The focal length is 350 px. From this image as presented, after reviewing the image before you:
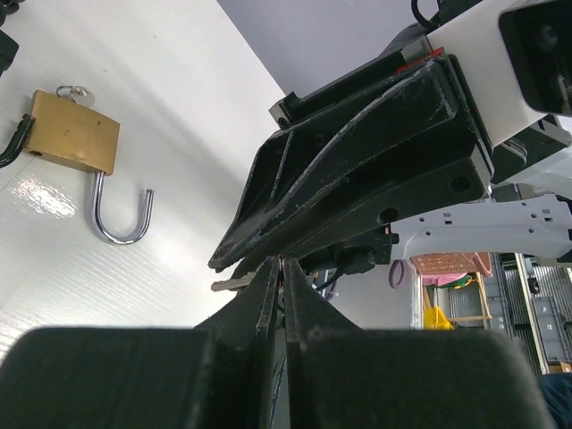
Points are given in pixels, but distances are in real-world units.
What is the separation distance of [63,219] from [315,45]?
0.500 m

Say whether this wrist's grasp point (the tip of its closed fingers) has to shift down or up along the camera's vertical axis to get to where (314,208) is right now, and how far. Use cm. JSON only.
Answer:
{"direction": "up", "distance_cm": 2.3}

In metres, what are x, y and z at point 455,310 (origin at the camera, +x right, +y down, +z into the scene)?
(1.765, 0.967, 3.634)

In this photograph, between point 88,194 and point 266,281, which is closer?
point 266,281

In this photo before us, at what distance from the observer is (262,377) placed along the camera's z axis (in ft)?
0.203

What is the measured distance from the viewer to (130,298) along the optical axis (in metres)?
0.304

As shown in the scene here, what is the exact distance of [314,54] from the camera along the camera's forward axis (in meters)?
0.615

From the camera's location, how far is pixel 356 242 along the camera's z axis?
0.425 metres

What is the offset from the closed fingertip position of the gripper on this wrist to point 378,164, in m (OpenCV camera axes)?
(0.045, -0.043, 0.008)

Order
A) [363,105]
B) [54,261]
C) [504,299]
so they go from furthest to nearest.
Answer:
[504,299], [54,261], [363,105]

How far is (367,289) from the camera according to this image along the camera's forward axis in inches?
27.38

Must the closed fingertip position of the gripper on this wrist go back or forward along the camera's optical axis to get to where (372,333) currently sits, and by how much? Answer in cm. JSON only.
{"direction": "back", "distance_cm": 11.5}

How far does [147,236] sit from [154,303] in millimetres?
64

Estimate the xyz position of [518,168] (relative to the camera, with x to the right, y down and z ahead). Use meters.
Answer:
(0.161, -0.035, 0.239)

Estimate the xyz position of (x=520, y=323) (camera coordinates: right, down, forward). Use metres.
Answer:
(2.232, 1.000, 3.290)

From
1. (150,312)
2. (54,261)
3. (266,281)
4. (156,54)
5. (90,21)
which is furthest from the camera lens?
(156,54)

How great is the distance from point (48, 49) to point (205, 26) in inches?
9.43

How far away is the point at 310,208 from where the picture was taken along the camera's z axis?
0.520 ft

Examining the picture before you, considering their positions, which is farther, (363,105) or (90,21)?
(90,21)

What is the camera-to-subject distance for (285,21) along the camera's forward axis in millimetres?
580

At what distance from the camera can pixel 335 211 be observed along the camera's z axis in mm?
158

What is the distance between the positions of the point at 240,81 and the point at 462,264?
0.679 m

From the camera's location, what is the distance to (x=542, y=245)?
386 millimetres

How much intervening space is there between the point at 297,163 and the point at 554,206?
364 mm

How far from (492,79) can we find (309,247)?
0.333 feet

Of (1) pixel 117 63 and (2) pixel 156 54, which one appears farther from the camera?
(2) pixel 156 54

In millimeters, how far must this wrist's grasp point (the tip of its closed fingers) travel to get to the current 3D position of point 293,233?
19
